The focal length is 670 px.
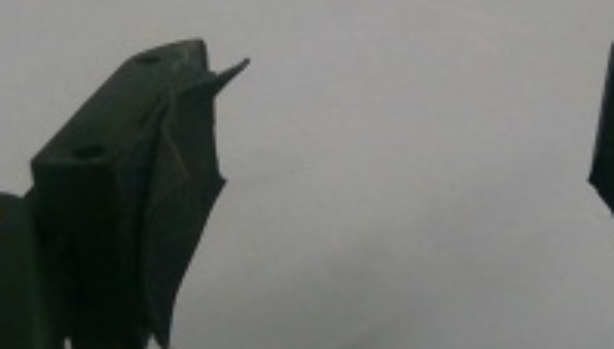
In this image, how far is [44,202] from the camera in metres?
0.078

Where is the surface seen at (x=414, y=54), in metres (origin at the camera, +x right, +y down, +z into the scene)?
(0.031, -0.034, 0.185)

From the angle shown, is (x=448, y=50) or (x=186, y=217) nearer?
(x=186, y=217)

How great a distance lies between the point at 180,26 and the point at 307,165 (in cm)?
5.8

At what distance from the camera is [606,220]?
0.156 meters

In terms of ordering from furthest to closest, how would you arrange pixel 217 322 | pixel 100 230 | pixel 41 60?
pixel 41 60
pixel 217 322
pixel 100 230

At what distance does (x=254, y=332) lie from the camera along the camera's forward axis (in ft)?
0.460

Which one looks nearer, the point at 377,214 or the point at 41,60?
the point at 377,214

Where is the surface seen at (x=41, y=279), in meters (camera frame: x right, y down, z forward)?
(-0.026, 0.010, 0.070)

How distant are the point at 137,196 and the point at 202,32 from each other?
11.5cm

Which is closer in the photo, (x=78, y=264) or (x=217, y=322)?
(x=78, y=264)

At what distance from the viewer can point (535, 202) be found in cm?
15.9

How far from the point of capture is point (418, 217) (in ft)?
0.512

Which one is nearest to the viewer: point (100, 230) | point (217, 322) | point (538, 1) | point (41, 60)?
point (100, 230)

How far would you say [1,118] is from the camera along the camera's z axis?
0.169 m

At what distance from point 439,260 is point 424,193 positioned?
0.71 inches

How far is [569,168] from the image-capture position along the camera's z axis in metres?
0.165

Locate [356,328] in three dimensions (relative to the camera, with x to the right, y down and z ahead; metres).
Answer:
(0.011, 0.032, 0.141)

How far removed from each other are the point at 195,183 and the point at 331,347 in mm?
55

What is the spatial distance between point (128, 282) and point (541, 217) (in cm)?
10.7

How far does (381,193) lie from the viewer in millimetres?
159

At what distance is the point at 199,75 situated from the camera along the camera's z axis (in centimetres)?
10.1

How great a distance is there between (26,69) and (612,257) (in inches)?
6.00
